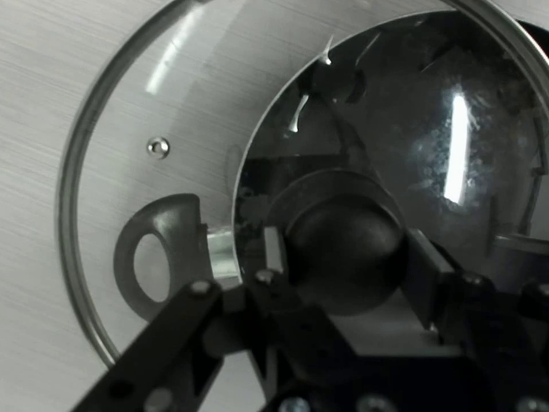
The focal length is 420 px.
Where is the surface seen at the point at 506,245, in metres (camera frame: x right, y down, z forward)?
(0.120, 0.021, 0.219)

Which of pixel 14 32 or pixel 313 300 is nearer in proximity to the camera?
pixel 313 300

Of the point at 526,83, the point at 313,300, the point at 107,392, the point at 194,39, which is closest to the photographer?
the point at 107,392

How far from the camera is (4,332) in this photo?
1.262ft

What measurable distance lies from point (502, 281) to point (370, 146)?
99 millimetres

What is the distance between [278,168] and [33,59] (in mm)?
274

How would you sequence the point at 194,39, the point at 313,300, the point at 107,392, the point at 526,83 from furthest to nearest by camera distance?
the point at 194,39 > the point at 526,83 > the point at 313,300 > the point at 107,392

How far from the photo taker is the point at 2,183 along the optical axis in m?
0.369

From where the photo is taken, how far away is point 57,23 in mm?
353

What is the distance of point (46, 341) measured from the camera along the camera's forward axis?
38.3cm

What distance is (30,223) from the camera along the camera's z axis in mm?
371

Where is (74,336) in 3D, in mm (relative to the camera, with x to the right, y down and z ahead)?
(-184, 120, 381)

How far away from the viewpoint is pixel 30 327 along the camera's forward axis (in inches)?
15.06

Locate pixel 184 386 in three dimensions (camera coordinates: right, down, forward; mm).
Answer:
(-21, 41, 95)

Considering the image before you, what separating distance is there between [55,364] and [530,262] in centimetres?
39.2

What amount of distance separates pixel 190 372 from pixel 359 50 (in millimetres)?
172

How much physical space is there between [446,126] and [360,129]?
0.043 meters

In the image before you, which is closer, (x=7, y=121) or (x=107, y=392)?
(x=107, y=392)

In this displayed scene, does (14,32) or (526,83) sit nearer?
(526,83)

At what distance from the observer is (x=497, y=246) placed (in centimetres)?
21.9

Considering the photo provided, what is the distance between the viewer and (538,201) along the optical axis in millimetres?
217

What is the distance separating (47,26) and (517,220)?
0.381 m

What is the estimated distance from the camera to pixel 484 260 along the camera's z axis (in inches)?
8.66
